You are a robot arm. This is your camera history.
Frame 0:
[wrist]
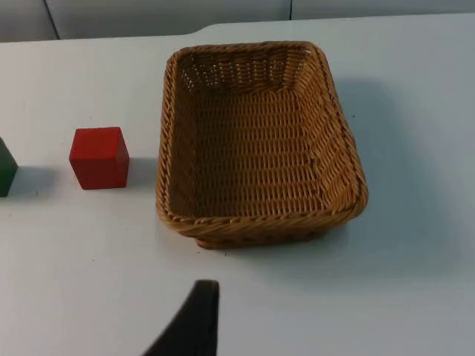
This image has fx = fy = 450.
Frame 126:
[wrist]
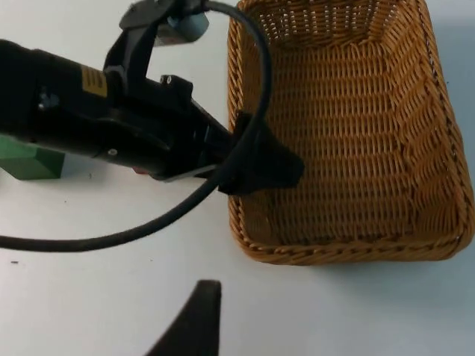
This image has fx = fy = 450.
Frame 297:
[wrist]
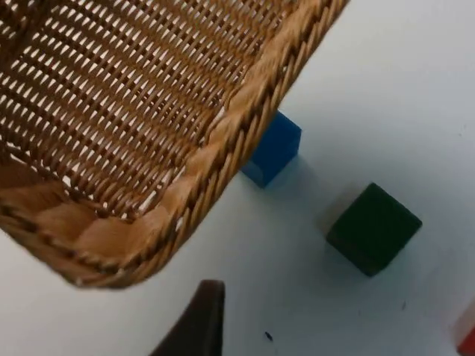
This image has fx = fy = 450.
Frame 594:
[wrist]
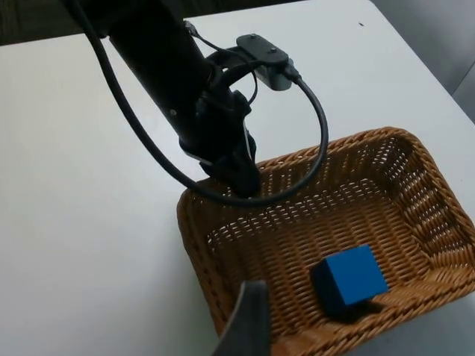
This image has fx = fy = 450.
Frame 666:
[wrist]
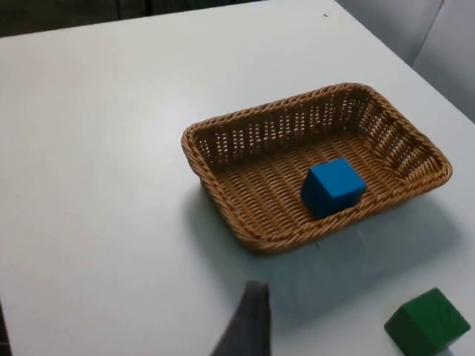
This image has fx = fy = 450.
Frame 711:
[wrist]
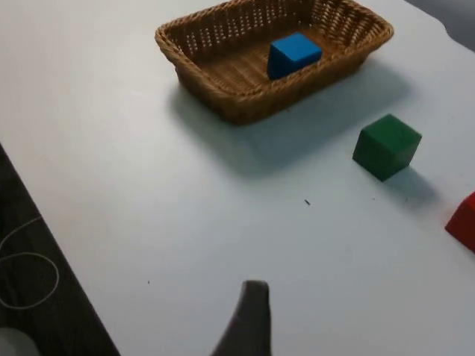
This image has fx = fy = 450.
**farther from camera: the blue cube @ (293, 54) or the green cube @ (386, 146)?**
It's the blue cube.

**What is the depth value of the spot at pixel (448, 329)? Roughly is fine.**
It's about 421 mm away.

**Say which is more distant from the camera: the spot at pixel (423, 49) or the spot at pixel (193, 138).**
The spot at pixel (423, 49) is the farther one.

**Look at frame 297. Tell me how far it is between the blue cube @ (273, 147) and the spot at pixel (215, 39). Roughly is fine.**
98 mm

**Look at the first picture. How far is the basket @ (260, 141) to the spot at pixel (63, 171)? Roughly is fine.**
238 mm or so.

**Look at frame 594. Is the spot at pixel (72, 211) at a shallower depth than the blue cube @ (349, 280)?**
Nope

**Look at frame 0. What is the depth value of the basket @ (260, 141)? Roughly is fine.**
Looks like 558 mm.

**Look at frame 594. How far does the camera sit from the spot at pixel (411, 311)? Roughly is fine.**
418 mm, roughly.

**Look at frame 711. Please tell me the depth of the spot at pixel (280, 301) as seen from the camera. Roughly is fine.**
It's roughly 432 mm from the lens.

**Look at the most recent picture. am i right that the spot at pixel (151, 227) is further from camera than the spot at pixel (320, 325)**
Yep

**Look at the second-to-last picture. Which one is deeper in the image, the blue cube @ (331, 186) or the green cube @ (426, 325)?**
The blue cube is farther.

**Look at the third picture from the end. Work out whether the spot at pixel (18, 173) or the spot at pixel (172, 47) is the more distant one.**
I'd go with the spot at pixel (18, 173).

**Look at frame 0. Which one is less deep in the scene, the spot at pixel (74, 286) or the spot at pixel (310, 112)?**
Pretty sure it's the spot at pixel (74, 286).

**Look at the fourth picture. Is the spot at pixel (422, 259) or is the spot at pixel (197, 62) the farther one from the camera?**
That's the spot at pixel (422, 259).

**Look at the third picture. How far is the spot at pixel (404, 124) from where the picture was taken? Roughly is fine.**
About 428 mm.

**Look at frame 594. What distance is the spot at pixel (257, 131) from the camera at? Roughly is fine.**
618 mm.

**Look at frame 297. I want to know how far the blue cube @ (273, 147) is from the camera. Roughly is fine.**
371 mm or so.

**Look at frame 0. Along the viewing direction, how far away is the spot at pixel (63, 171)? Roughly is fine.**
Maybe 546 mm.

